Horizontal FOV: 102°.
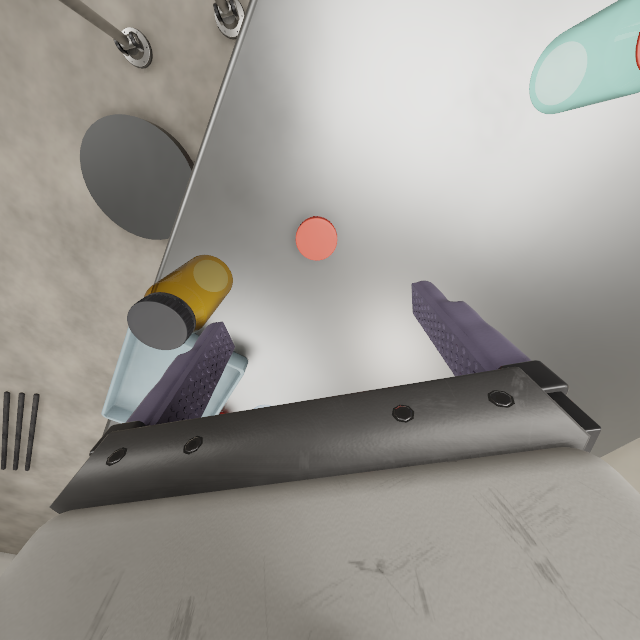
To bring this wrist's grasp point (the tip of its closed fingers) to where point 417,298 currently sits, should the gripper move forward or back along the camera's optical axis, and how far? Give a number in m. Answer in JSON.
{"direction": "back", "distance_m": 0.020}

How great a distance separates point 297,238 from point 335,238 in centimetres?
4.9

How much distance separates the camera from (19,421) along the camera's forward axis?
1756 millimetres

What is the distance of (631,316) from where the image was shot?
1.335ft

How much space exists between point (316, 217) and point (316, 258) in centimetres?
5.1

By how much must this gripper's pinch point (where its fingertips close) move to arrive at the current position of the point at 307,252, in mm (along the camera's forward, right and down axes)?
(185, -15, -87)

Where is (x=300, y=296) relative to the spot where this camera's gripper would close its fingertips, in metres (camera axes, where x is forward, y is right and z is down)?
(0.234, -0.028, -0.034)

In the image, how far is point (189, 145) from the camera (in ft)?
3.289

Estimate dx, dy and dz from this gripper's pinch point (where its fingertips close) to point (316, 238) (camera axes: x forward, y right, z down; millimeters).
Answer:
(176, -3, -103)

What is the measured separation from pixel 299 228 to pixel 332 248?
0.049 m

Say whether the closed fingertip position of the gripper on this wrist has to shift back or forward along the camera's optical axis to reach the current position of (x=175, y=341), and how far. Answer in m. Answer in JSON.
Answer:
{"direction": "forward", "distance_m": 0.102}

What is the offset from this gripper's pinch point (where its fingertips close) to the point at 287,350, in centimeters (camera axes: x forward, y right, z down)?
(28.3, -5.4, 5.4)

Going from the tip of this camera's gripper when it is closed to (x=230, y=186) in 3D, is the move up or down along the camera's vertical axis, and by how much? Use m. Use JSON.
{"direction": "up", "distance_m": 0.162}

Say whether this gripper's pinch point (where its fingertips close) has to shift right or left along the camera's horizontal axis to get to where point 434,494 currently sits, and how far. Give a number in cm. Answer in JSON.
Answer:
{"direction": "right", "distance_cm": 2.0}

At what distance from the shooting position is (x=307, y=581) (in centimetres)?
3.6

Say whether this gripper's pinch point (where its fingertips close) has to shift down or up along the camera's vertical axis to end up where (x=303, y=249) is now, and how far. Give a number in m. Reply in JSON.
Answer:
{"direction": "up", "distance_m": 0.091}

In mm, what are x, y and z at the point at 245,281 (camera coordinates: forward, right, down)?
(374, -109, -56)

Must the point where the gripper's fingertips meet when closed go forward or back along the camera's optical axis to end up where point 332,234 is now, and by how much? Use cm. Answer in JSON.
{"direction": "forward", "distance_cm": 17.3}

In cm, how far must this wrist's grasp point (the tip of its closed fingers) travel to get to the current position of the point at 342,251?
22.3

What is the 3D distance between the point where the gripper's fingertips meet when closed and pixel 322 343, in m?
0.280
